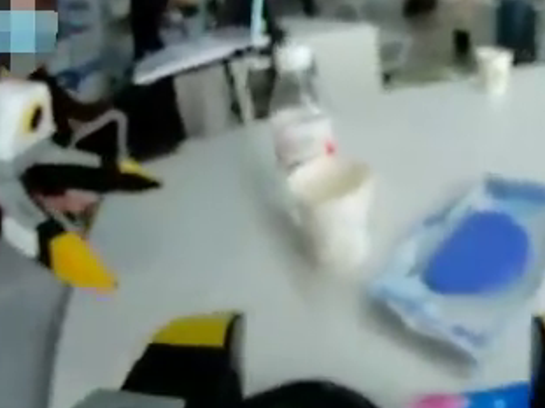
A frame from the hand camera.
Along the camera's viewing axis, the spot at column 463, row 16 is 387.4 centimeters out.
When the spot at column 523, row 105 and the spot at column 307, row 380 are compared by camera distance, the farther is the spot at column 523, row 105.
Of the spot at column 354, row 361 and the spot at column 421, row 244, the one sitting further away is the spot at column 421, row 244.
